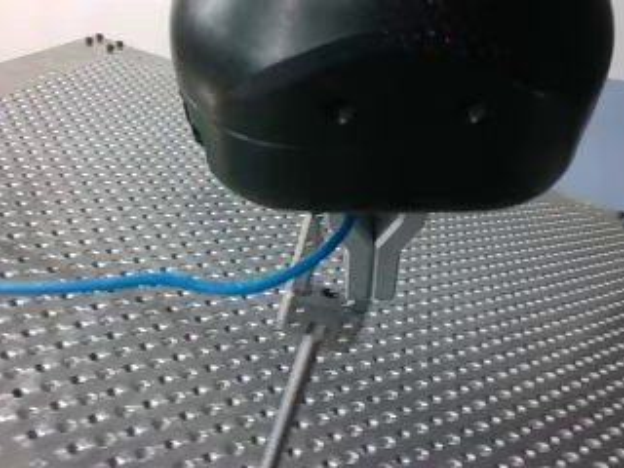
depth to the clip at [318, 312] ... 22.4 centimeters.
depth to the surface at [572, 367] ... 45.9 centimeters.
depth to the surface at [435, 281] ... 51.7 centimeters.
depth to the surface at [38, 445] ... 27.9 centimeters.
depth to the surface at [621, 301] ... 58.7 centimeters.
